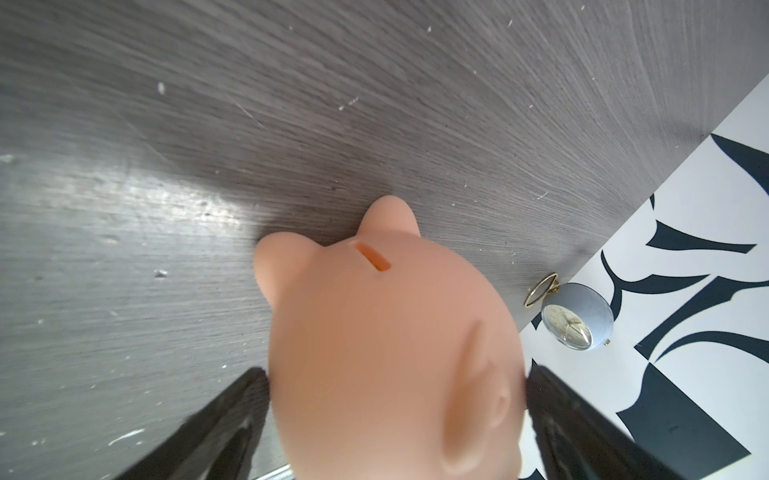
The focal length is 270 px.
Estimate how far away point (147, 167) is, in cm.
8.7
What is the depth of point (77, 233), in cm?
8.9
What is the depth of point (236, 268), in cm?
12.7
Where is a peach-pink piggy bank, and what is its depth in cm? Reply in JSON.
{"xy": [396, 355], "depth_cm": 7.8}
